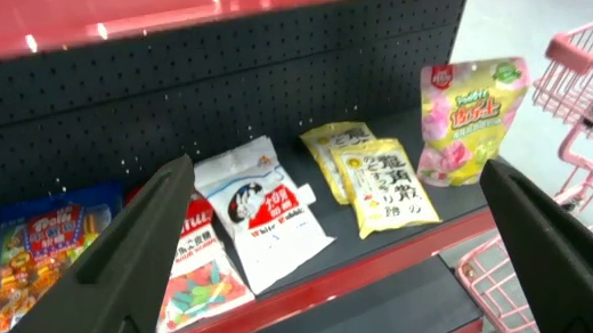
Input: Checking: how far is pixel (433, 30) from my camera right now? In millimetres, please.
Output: It's 683 millimetres away.
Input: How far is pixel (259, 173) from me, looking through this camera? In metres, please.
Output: I'd estimate 0.577 metres.
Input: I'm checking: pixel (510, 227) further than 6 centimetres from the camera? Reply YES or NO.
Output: YES
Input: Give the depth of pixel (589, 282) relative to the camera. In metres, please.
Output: Somewhere near 0.075 metres.
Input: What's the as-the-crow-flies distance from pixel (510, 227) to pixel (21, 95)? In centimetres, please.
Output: I get 57.4 centimetres.
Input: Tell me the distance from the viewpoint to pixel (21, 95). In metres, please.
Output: I'd estimate 0.492 metres.
